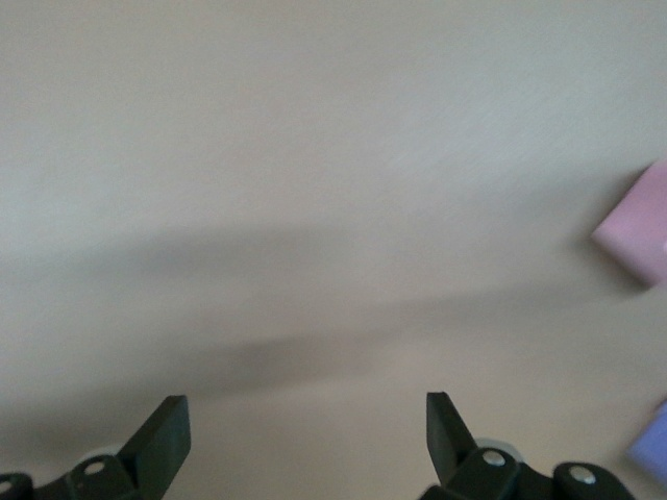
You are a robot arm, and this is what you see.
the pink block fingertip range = 229 mm
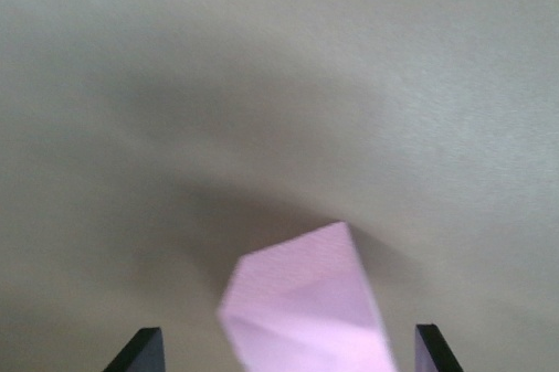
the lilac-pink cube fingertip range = 9 mm
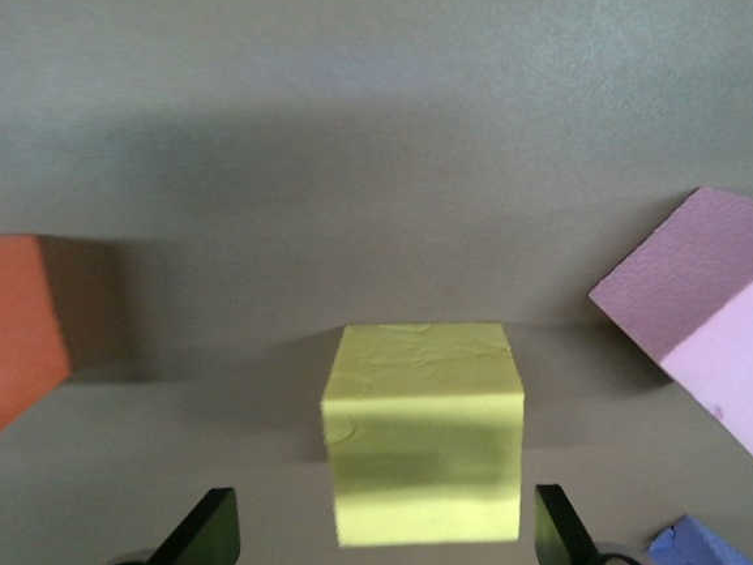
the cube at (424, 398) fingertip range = 35 mm
